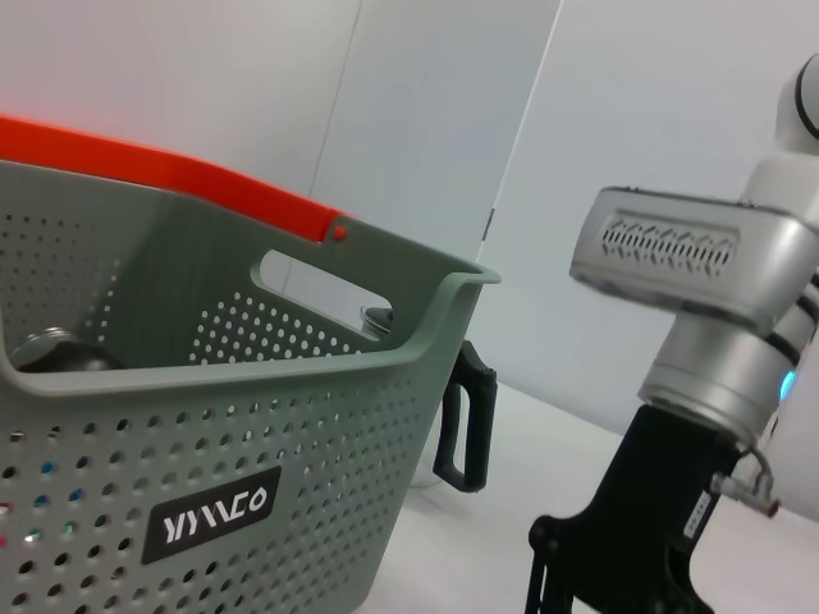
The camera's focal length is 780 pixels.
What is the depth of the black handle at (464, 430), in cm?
56.7
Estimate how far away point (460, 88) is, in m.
0.809
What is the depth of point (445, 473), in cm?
57.5
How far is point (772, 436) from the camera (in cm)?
85.6
